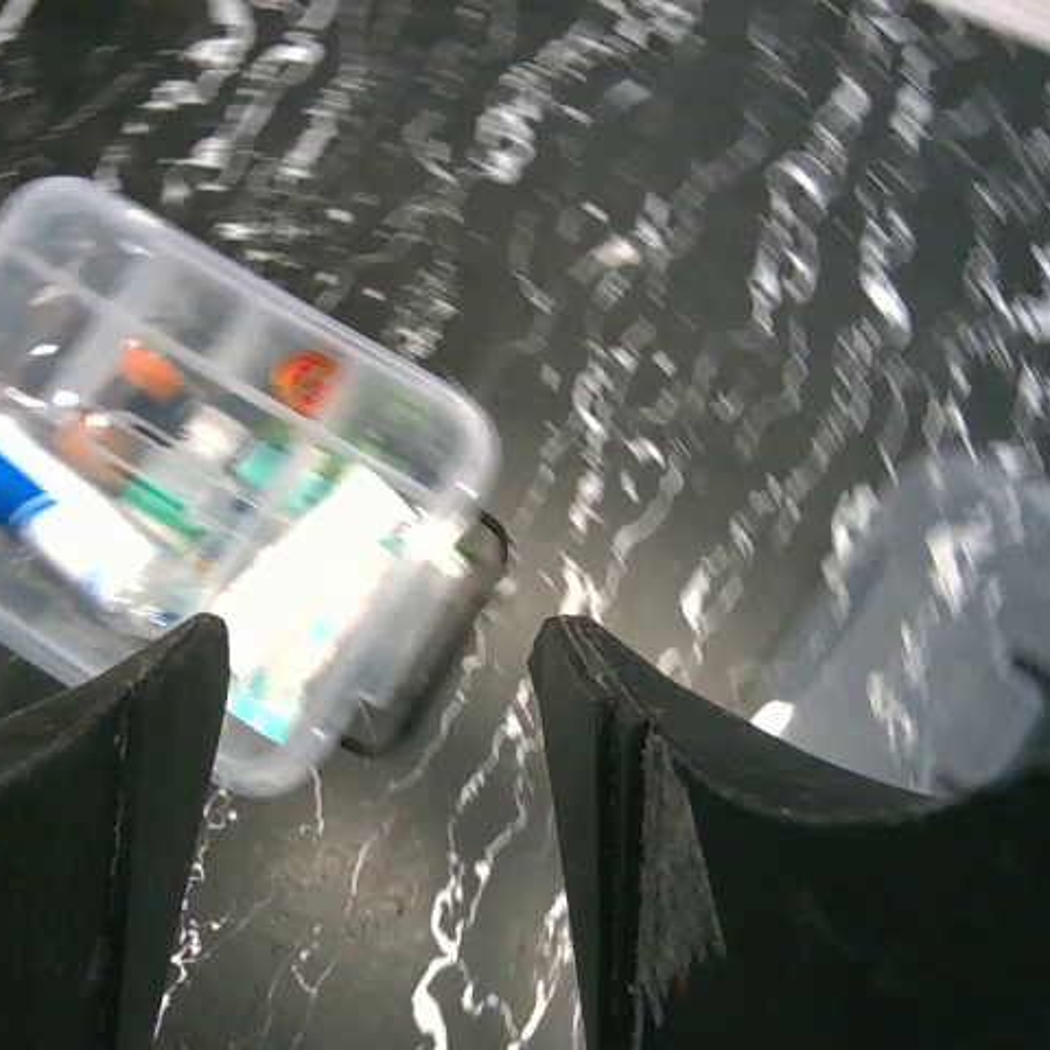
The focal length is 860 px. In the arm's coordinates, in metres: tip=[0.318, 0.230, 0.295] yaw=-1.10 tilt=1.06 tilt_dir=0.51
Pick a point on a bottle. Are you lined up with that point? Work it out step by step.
Bottle: pixel (134, 580)
Where the gripper would land if it went straight down: (435, 670)
Error right in the picture ≈ -0.102 m
Error up in the picture ≈ 0.027 m
Picture right, in the arm's axes = (cos(yaw), sin(yaw)) = (cos(-1.10), sin(-1.10)) = (0.454, -0.891)
Picture up, in the arm's axes = (-sin(yaw), cos(yaw)) = (0.891, 0.454)
Move = error right · picture right + error up · picture up = -0.102 · (0.454, -0.891) + 0.027 · (0.891, 0.454) = (-0.022, 0.103) m
Goal = tip + move = (0.318, 0.230) + (-0.022, 0.103) = (0.296, 0.333) m
Distance to move = √((-0.022)² + 0.103²) = 0.105 m
Lined up (within 0.02 m)? 0.105 ≥ 0.02, so no
